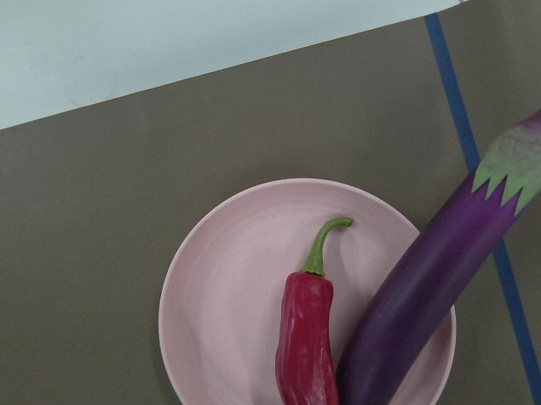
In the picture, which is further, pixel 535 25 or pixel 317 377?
pixel 535 25

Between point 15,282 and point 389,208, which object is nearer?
point 389,208

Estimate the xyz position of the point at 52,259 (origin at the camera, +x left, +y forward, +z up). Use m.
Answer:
(0.167, 0.303, -0.044)

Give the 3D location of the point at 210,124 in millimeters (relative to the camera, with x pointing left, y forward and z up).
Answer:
(45, 297, 59)

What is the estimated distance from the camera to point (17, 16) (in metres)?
0.389

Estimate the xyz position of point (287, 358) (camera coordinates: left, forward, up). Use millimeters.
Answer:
(-11, 246, -98)

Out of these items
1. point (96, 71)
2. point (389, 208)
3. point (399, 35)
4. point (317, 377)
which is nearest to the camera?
point (317, 377)

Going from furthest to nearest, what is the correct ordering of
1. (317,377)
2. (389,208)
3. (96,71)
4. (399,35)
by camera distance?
(96,71) → (399,35) → (389,208) → (317,377)

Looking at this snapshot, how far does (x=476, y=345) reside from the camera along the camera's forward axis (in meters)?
0.272

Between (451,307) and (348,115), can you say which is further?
(348,115)

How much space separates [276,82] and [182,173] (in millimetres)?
97

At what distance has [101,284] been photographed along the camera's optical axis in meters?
0.298

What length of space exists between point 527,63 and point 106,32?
35.8 centimetres

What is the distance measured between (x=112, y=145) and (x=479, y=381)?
31.5 centimetres

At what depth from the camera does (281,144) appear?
29.2 cm

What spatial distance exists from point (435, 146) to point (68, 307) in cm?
29.7

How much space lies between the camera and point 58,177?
0.306 meters

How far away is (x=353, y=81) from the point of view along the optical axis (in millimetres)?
289

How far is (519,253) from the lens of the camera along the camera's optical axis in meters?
0.273

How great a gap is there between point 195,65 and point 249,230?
17.5 centimetres

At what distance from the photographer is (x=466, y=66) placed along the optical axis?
28.2cm

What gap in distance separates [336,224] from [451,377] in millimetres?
132

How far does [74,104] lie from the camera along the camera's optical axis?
0.374 meters
